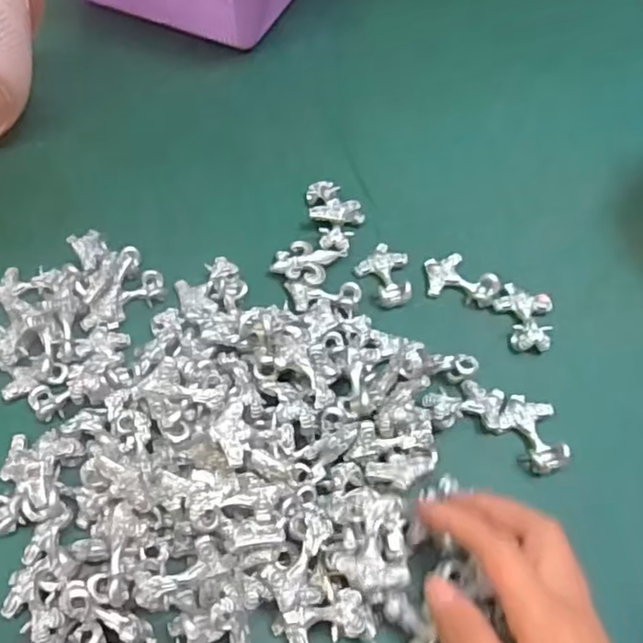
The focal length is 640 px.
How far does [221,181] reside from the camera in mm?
425

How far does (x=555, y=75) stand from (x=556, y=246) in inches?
6.75

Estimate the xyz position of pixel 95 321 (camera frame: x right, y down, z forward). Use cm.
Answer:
(-12.7, 0.0, 33.9)

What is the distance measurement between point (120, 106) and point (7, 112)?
8.6 centimetres

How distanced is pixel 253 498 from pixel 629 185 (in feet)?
1.048

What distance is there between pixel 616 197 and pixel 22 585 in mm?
405

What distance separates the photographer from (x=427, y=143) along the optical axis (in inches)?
18.25

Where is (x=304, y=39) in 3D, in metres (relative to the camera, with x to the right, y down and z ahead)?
(-0.018, -0.213, 0.508)

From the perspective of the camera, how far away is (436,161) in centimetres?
45.4

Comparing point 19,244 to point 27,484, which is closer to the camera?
point 27,484

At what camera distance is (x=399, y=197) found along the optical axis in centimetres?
43.3

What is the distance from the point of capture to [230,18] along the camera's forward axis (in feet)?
1.549

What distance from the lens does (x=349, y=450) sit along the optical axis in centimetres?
30.9

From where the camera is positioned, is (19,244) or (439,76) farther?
(439,76)

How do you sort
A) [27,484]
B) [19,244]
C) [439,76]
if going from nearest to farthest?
[27,484]
[19,244]
[439,76]

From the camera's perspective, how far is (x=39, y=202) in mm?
401

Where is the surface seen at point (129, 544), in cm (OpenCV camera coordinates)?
(-8.4, 9.6, 25.9)

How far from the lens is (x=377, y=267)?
1.272ft

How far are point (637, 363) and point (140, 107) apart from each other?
355 millimetres

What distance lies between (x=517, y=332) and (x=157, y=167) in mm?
250

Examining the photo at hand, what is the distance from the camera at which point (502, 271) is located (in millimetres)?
402

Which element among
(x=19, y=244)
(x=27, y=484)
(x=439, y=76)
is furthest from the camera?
(x=439, y=76)
